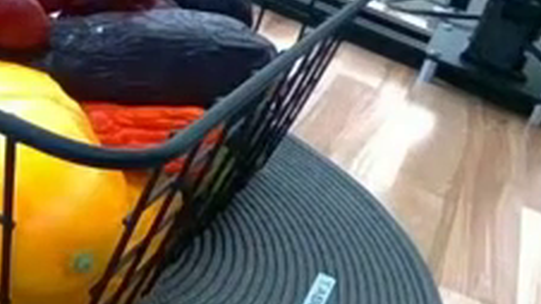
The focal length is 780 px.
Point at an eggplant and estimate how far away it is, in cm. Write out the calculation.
Location: (161, 56)
Endpoints: (160, 105), (163, 9)
Size in the image = √((163 - 160)² + (105 - 9)²) = 96 px
Actual size ≈ 3.8 cm
Distance from the camera = focal length × actual size / size in the image = 780 × 3.8 / 96 = 30.9 cm
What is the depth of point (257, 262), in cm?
37.6
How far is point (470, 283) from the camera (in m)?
0.426
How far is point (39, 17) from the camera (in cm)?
28.1
